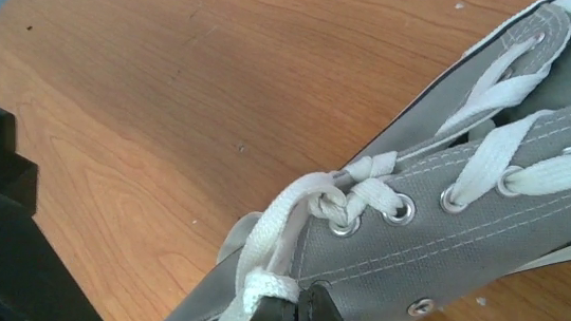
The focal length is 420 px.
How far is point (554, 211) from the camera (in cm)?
11.6
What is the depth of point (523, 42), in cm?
14.0
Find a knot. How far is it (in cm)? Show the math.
Location: (263, 283)
Edges: (244, 293), (295, 280)
Size in the image = sqrt((295 - 244)**2 + (293 - 280)**2) = 53 px
Real size ~ 1.2 cm
Depth = focal length * real size / size in the image = 420 * 1.2 / 53 = 9.5 cm
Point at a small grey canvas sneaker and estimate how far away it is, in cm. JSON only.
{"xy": [498, 177], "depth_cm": 11.4}
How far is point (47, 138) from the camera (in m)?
0.343
